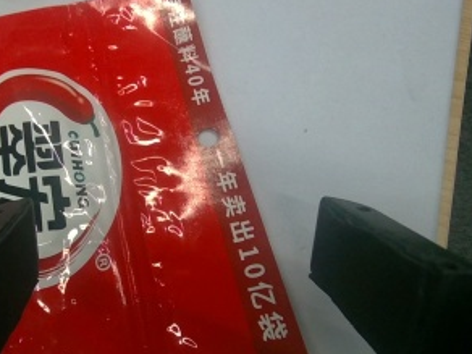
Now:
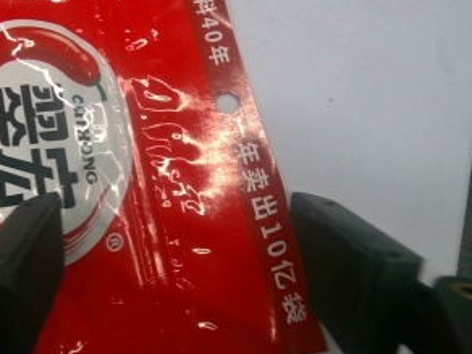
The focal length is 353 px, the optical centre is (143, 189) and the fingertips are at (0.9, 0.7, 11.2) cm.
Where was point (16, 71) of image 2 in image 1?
[19, 111]
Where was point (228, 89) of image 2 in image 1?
[209, 126]
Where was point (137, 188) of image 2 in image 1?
[125, 214]
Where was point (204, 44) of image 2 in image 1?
[187, 87]
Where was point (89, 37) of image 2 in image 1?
[85, 83]
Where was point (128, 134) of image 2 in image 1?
[118, 166]
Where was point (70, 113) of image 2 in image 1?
[66, 146]
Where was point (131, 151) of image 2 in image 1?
[120, 181]
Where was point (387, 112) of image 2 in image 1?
[359, 139]
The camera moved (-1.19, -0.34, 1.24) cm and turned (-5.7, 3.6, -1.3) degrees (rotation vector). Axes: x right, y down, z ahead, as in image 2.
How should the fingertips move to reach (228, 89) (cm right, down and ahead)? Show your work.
Same point in image 1: (209, 126)
Lens distortion: small
Without the rotation = (209, 126) rotated by (5.7, -3.6, 1.3) degrees = (189, 91)
Parallax in x = 189 − 228 = -39 px
Pixels from centre = 189 − 143 = 46 px
Depth = (focal length × move right − pixels from centre × move ahead) / parallax = (353 × (-1.19) − 46 × 1.24) / (-39) = (-420.07 − 57.04) / (-39) = -477.11 / (-39) = 12.2 cm
Right of the camera = (x − centre x) × depth / focal length = (228 − 143) × 12.2 / 353 = 2.9 cm
Down from the camera = (y − centre y) × depth / focal length = (89 − 189) × 12.2 / 353 = -3.5 cm
From the fingertips = (right, down, depth) − fingertips = (2.9, -3.5, 12.2) − (0.9, 0.7, 11.2) = (2.0, -4.2, 1.0) cm
Between the fingers? no
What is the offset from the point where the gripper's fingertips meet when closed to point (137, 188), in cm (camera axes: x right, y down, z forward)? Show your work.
Same point in image 1: (125, 214)
Lens distortion: small
Without the rotation = (125, 214) rotated by (5.7, -3.6, 1.3) degrees = (103, 178)
Parallax in x = 103 − 137 = -34 px
Pixels from centre = 103 − 143 = -40 px
Depth = (focal length × move right − pixels from centre × move ahead) / parallax = (353 × (-1.19) − (-40) × 1.24) / (-34) = (-420.07 − (-49.6)) / (-34) = -370.47 / (-34) = 10.9 cm
Right of the camera = (x − centre x) × depth / focal length = (137 − 143) × 10.9 / 353 = -0.2 cm
Down from the camera = (y − centre y) × depth / focal length = (188 − 189) × 10.9 / 353 = 0.0 cm
From the fingertips = (right, down, depth) − fingertips = (-0.2, 0.0, 10.9) − (0.9, 0.7, 11.2) = (-1.1, -0.7, -0.3) cm
Between the fingers? yes
